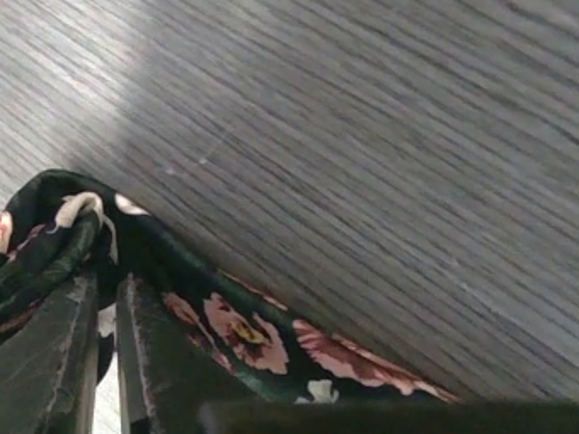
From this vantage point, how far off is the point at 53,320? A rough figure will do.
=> ~0.11 meters
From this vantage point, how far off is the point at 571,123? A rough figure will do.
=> ~0.09 meters
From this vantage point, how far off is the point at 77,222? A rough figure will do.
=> ~0.14 meters
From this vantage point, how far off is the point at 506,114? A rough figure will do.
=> ~0.09 meters
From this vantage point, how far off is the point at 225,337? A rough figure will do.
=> ~0.13 meters
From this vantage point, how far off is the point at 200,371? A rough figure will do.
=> ~0.09 meters
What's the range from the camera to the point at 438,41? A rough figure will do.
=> ~0.09 meters
